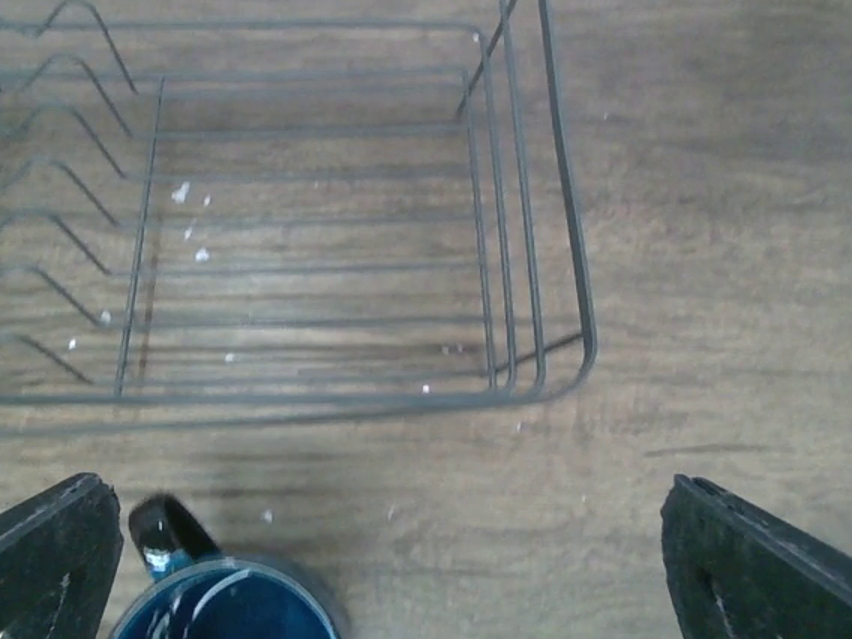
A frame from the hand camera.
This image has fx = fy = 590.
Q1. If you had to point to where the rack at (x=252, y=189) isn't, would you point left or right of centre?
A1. right

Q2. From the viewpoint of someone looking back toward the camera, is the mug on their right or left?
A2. right

